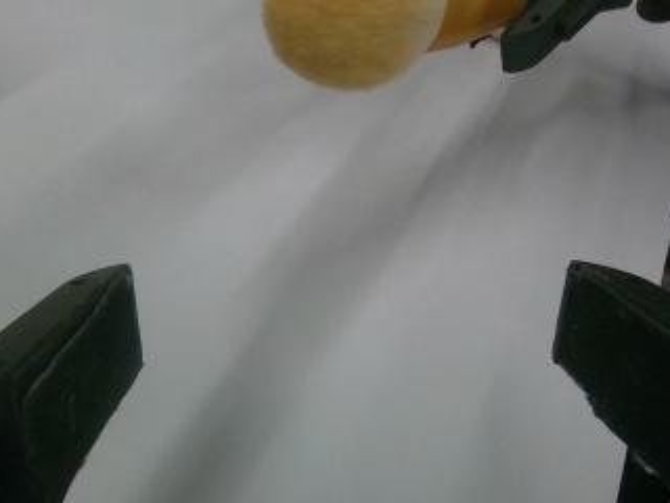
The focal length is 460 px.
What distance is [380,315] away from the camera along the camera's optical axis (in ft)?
0.600

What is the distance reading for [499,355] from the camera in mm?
186

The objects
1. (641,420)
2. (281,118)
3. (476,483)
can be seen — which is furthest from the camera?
(281,118)

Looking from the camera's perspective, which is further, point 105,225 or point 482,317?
point 482,317

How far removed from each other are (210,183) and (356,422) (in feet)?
0.379

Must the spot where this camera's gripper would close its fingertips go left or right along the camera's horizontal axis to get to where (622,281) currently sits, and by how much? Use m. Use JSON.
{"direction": "right", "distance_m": 0.046}

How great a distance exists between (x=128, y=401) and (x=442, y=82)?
241mm

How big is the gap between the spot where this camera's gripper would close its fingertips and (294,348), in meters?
0.062

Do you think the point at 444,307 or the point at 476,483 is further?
the point at 444,307

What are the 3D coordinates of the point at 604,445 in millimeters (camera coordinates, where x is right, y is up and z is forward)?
(100, -72, 176)

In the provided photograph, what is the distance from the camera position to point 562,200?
0.246 m

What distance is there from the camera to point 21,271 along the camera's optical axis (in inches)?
6.14

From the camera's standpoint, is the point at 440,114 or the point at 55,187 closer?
the point at 55,187

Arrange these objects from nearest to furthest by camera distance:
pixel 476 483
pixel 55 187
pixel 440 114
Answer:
pixel 476 483
pixel 55 187
pixel 440 114

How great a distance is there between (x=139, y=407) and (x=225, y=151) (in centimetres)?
11.8

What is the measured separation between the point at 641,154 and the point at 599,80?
6.8 centimetres

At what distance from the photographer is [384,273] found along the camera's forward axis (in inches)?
7.64

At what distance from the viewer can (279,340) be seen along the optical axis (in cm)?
16.7

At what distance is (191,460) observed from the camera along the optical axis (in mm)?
139

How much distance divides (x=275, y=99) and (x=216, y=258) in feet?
0.333

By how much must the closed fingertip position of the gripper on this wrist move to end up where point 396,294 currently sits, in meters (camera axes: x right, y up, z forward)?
(0.024, -0.010, 0.076)

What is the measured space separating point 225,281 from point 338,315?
0.046 metres

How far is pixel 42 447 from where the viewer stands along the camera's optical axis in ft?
0.192

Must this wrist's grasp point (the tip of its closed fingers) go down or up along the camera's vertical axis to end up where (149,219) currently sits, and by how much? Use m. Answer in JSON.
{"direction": "up", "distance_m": 0.021}

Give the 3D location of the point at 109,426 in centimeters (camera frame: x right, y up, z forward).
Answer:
(-7.1, -5.5, 13.7)

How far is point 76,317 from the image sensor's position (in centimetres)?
6.9

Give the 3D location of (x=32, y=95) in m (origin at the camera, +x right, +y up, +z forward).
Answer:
(-0.140, 0.072, 0.199)
